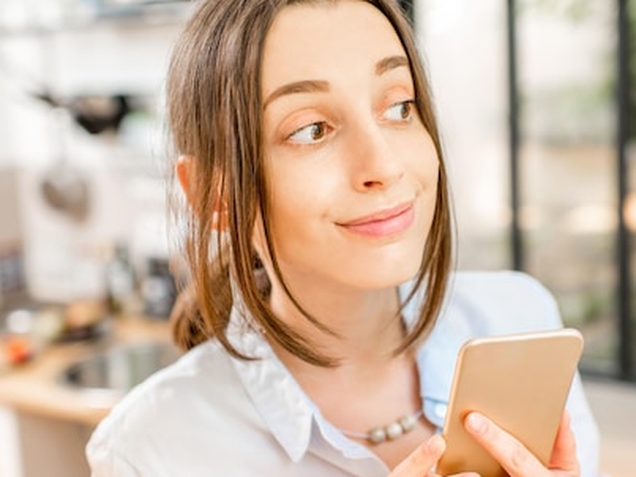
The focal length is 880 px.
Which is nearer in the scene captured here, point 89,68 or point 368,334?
point 368,334

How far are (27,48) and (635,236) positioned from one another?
2262mm

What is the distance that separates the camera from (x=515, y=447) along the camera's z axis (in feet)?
2.44

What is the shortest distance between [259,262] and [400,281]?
22 centimetres

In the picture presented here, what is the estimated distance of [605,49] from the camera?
7.67 feet

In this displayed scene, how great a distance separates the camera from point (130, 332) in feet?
9.87

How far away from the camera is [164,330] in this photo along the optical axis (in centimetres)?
297

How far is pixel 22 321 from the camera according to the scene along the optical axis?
317 centimetres

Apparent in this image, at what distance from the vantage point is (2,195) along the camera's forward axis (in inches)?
135

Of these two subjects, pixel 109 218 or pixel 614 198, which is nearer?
pixel 614 198

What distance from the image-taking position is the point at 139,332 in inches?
118

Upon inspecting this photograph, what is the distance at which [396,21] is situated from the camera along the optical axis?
86 cm

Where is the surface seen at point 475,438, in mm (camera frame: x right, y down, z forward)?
(134, 169, 741)

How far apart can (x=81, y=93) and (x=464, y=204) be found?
144 cm

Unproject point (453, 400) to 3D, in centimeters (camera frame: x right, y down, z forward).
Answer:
(11, 13, 73)

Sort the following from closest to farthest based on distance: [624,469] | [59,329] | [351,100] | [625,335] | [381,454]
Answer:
[351,100] < [381,454] < [624,469] < [625,335] < [59,329]

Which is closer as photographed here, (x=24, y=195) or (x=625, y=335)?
(x=625, y=335)

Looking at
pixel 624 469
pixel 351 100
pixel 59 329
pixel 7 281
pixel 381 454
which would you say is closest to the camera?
pixel 351 100

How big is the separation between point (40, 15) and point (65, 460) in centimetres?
152

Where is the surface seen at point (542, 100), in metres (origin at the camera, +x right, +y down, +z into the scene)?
(0.63, -0.39, 2.45)

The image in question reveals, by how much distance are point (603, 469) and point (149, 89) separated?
1.91 m

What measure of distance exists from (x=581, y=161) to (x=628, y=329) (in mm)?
481

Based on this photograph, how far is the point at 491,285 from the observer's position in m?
1.06
